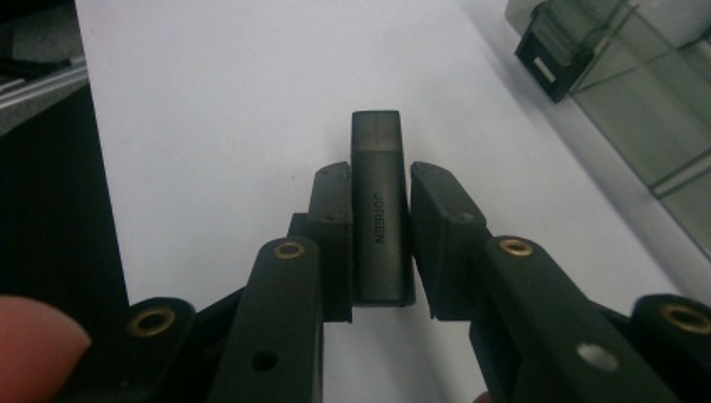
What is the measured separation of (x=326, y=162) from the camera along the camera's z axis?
14.0cm

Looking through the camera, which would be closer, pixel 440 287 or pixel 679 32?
pixel 440 287

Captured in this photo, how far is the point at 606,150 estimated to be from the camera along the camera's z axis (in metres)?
0.133

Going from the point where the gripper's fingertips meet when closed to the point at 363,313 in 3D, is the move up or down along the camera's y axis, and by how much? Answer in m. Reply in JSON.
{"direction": "down", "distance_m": 0.028}

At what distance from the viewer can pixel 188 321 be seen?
0.060 metres

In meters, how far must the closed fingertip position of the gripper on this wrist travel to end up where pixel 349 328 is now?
0.034

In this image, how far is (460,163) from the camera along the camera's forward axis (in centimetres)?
13.6

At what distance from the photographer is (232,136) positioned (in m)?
0.148

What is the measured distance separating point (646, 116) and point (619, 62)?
1.9 cm

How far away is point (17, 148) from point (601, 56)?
291 millimetres

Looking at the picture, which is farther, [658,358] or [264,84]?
[264,84]

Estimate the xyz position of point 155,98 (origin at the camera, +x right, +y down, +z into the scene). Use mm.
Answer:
(-87, -45, 158)

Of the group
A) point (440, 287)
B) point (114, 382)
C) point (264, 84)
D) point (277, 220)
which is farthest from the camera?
point (264, 84)

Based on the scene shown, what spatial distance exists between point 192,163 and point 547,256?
0.422 ft

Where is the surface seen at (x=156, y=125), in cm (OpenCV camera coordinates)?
(-8.3, -3.3, 15.2)

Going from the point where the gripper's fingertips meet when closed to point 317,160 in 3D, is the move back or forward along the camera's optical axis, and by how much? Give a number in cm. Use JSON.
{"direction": "forward", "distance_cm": 2.8}

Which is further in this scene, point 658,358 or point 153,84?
point 153,84

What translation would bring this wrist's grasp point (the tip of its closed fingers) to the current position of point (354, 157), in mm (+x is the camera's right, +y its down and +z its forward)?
(-9, -23, 4)

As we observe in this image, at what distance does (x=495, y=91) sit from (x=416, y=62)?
0.114 feet

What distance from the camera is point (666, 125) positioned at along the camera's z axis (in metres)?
0.107

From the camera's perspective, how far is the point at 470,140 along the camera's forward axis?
5.48 inches

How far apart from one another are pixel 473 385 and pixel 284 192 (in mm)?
90

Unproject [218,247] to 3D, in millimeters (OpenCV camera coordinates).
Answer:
(-49, 16, 130)

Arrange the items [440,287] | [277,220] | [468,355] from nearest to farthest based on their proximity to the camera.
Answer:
[440,287] → [468,355] → [277,220]

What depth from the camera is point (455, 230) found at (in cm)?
7.6

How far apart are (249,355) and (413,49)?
0.472 ft

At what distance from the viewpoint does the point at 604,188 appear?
12.8 cm
